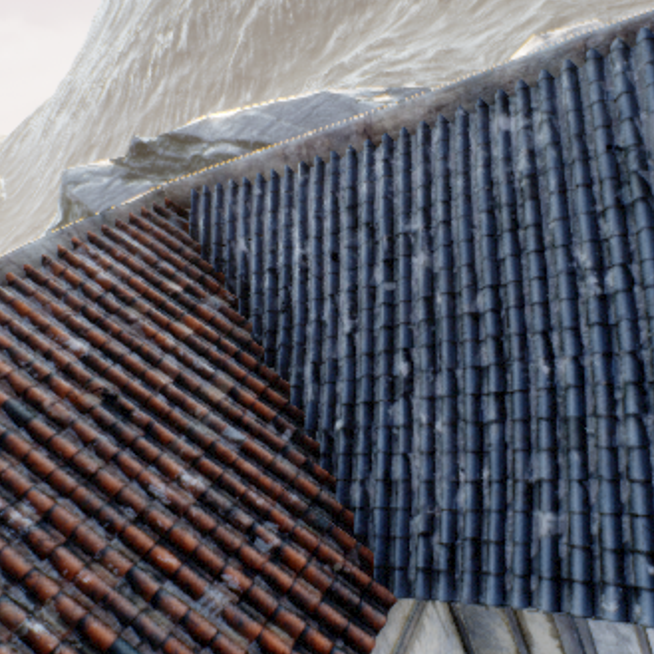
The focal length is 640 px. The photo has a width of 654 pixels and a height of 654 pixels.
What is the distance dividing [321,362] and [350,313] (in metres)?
0.52

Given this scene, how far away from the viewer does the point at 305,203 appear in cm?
603

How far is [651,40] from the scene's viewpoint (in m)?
4.24

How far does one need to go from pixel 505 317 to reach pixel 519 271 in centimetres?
35

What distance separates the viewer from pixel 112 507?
177 inches

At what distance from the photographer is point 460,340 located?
481 centimetres

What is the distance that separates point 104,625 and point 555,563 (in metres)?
2.76

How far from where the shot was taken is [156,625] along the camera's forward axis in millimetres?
4030

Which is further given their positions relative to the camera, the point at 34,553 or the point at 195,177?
the point at 195,177

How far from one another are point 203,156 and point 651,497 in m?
20.5

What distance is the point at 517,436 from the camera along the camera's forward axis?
171 inches

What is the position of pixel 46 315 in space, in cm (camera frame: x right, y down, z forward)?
(-237, -13, 556)

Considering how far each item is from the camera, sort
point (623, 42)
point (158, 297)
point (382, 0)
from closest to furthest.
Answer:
point (623, 42)
point (158, 297)
point (382, 0)

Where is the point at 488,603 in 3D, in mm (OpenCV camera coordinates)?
(1066, 1784, 4261)

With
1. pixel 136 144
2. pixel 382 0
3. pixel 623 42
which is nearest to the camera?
pixel 623 42

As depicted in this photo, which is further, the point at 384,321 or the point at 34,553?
the point at 384,321

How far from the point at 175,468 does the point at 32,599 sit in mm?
1195

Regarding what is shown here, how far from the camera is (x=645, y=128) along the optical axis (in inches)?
165

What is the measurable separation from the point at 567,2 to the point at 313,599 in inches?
2144

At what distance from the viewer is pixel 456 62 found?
1892 inches

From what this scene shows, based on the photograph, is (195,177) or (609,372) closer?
(609,372)

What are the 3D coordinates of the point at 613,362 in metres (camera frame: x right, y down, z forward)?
(1.89, 0.22, 4.11)

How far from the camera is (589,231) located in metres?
4.30
